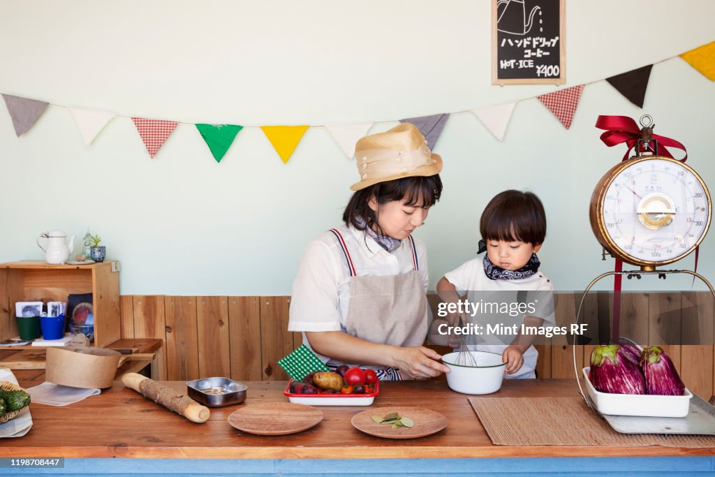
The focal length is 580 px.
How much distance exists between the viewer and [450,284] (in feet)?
8.36

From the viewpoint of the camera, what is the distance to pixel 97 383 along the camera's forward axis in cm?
185

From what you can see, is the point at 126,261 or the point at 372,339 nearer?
the point at 372,339

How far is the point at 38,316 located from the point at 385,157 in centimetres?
204

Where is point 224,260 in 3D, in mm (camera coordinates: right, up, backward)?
(-710, -119, -3094)

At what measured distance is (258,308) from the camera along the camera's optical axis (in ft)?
10.1

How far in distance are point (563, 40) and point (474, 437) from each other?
7.43 feet

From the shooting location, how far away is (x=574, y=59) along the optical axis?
9.74 ft

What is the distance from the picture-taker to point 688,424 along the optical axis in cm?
147

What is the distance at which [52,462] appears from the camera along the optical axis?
144 centimetres

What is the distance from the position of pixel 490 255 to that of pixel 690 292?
1377 millimetres

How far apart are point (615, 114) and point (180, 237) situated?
2357 millimetres

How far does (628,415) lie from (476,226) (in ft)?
5.36

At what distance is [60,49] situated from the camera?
3008mm

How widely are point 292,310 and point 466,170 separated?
136 centimetres

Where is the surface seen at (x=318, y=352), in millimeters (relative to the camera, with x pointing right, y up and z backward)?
(-143, -419, -2131)

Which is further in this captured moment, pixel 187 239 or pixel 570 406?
pixel 187 239

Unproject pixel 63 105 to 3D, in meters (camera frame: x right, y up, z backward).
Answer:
(-1.53, 0.69, -3.03)

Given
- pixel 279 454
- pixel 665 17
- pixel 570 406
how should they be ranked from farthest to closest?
pixel 665 17
pixel 570 406
pixel 279 454

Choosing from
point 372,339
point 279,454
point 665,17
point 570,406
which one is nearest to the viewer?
point 279,454

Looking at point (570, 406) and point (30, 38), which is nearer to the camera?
point (570, 406)

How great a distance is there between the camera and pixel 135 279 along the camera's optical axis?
3096 millimetres

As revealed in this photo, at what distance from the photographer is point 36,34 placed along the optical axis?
3.00 metres
